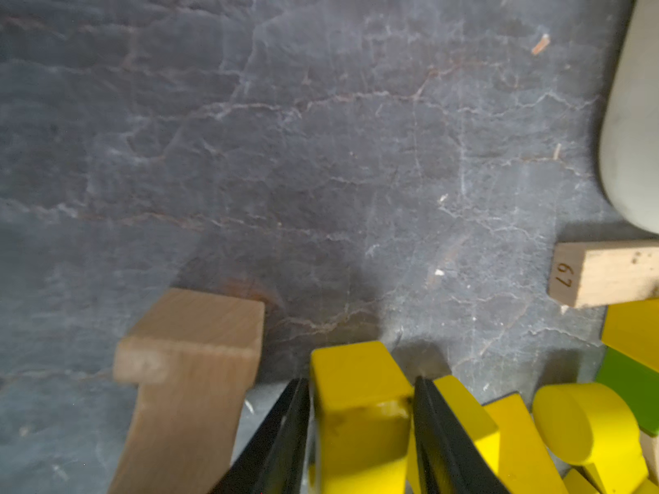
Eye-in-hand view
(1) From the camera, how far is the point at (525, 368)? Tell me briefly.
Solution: The estimated depth of the point at (525, 368) from the camera is 0.128 m.
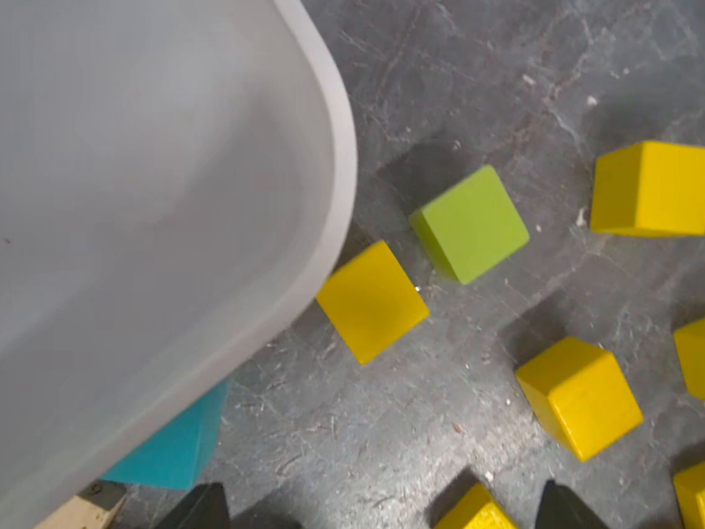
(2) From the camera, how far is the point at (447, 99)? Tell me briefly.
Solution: The estimated depth of the point at (447, 99) from the camera is 0.171 m.
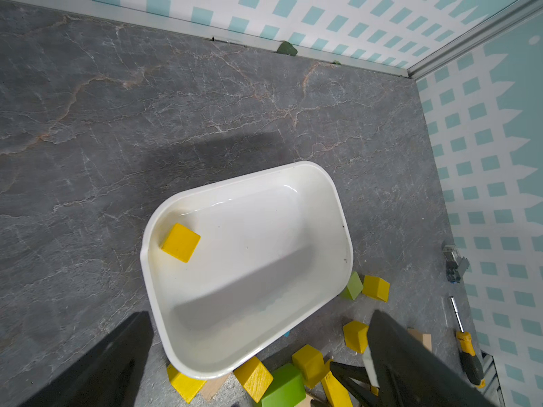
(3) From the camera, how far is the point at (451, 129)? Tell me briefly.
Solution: The estimated depth of the point at (451, 129) from the camera is 0.622 m.
